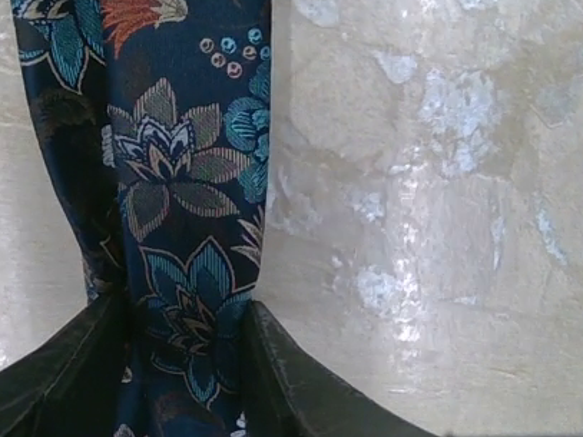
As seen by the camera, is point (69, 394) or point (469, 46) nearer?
point (69, 394)

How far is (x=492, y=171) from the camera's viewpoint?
0.496 ft

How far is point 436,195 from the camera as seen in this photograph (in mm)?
151

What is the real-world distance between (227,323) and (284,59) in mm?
60

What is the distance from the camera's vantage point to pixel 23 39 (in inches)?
4.73

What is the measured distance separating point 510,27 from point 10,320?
13.5cm

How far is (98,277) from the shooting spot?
140 mm

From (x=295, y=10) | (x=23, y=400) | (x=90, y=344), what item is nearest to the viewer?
(x=23, y=400)

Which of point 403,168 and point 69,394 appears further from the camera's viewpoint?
point 403,168

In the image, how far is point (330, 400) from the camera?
0.285 feet

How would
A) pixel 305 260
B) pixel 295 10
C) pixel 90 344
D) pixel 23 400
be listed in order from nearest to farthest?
pixel 23 400
pixel 90 344
pixel 295 10
pixel 305 260

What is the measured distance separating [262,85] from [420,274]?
0.065 m

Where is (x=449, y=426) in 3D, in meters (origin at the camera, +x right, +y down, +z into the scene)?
(0.042, 0.057, 0.176)

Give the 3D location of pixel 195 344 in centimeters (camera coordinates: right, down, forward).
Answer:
(-2.2, 2.9, 14.2)

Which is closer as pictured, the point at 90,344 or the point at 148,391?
the point at 90,344

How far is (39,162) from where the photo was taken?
0.135 meters

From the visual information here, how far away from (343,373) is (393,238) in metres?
0.039

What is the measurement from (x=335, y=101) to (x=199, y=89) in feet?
0.113

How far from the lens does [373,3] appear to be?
0.439 feet

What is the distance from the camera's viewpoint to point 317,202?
14.8cm

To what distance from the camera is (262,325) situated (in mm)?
121

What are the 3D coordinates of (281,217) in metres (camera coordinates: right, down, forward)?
(-0.003, 0.000, 0.148)

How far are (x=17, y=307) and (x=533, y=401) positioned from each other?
0.455 ft
